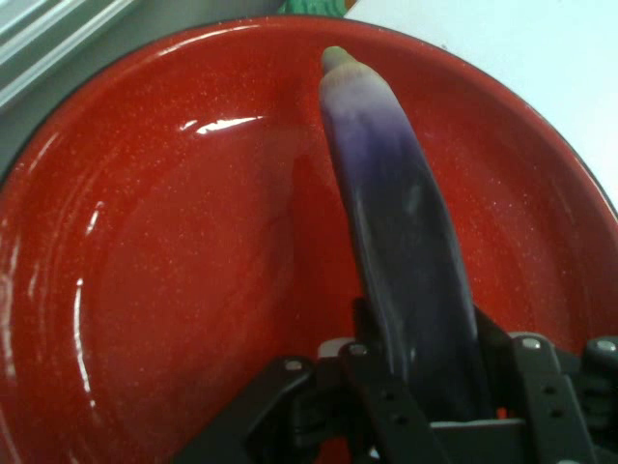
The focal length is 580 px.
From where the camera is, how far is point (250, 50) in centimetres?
23.5

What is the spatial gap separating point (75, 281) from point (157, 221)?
0.037 metres

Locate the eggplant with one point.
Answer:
[401,243]

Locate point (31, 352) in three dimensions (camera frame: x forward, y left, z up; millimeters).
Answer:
(191, 90, -39)

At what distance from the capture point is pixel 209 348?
0.708 ft

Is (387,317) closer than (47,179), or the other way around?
(387,317)

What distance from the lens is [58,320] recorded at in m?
0.202

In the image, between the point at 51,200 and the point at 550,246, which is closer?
the point at 51,200

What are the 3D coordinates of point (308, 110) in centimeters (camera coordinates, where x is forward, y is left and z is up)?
(25.5, 0.1, 5.3)

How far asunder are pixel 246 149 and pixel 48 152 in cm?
7.9

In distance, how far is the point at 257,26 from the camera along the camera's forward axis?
23.1cm

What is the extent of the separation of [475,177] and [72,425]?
19.0 cm

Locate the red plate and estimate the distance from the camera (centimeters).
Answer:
(163,279), 22.1 centimeters

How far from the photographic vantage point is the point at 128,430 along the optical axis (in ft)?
0.655

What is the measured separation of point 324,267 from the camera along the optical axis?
236 mm

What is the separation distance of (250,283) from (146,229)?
0.149 feet

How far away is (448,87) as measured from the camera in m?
0.257

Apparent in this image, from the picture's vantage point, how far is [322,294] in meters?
0.232

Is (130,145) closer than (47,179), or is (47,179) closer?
(47,179)
